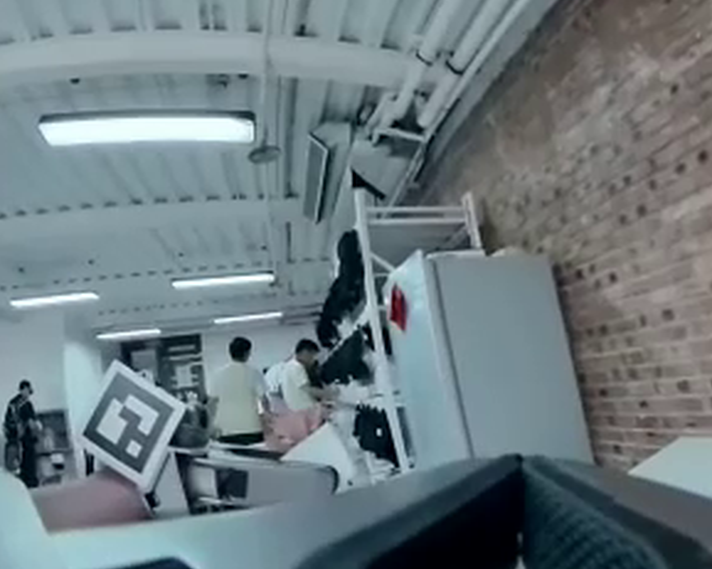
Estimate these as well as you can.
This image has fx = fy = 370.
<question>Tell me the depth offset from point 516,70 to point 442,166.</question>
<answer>It's 0.91 m farther away.</answer>
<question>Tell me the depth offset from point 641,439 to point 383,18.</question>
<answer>It's 0.85 m farther away.</answer>
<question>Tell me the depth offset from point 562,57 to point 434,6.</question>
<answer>It's 0.47 m farther away.</answer>
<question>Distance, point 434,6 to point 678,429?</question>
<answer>The distance is about 2.24 m.</answer>
